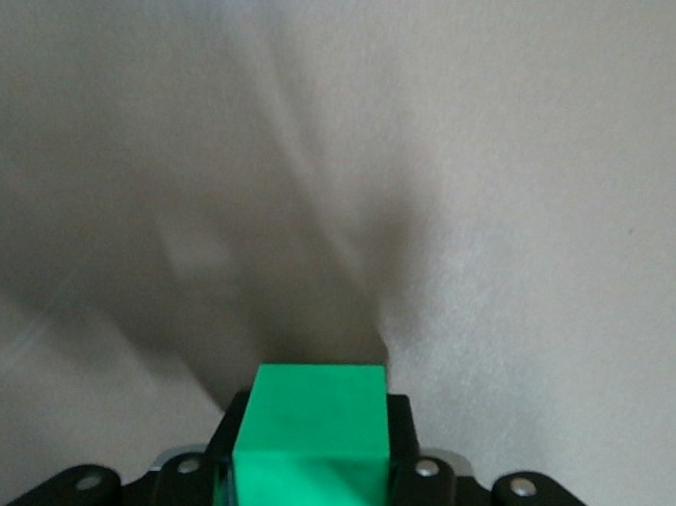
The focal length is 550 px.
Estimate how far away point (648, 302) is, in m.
0.16
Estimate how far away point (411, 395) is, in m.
0.17
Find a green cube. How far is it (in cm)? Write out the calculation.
Pixel: (312, 481)
Endpoints: (233, 465), (388, 465)
Span in the image = 388 - 233 = 155 px
True span ~ 3.3 cm
Distance from the camera = focal length * true span / span in the image = 550 * 3.3 / 155 = 11.7 cm
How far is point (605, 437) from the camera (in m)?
0.17
